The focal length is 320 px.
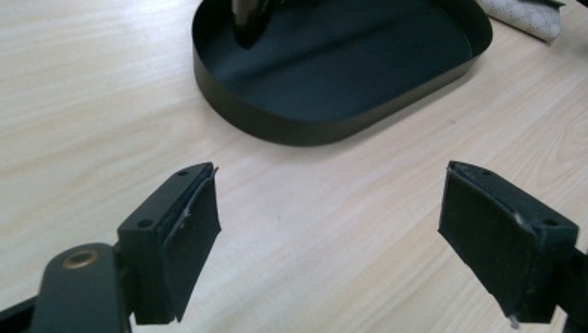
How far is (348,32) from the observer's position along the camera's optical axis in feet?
0.970

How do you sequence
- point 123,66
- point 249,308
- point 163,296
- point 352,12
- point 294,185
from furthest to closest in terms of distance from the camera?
point 352,12 > point 123,66 > point 294,185 > point 249,308 > point 163,296

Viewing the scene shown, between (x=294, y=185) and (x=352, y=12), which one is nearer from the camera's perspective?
(x=294, y=185)

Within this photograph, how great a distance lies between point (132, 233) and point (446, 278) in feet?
0.614

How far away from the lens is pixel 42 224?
164 mm

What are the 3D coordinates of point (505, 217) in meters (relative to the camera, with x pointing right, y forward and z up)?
(0.048, 0.072, -0.011)

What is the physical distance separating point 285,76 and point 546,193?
22.2 centimetres

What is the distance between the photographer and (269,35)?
10.64 inches

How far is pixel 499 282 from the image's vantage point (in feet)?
0.248

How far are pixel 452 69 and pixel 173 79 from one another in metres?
0.217

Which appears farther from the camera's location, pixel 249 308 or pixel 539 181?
pixel 539 181

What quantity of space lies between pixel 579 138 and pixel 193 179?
0.356 metres

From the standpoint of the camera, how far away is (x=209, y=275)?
168 millimetres

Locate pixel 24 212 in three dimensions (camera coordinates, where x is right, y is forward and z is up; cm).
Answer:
(-13.7, 16.5, -2.4)

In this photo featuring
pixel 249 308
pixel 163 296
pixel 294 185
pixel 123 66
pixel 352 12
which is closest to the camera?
pixel 163 296

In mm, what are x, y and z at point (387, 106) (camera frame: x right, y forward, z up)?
(67, 229, 43)

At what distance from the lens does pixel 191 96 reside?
0.225m

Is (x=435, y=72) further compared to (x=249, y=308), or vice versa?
(x=435, y=72)

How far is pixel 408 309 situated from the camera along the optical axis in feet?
0.587

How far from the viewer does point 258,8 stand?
20.0cm

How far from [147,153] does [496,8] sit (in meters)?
0.401

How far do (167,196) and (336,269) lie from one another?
0.129 meters

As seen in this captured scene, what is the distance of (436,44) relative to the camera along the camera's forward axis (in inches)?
12.46
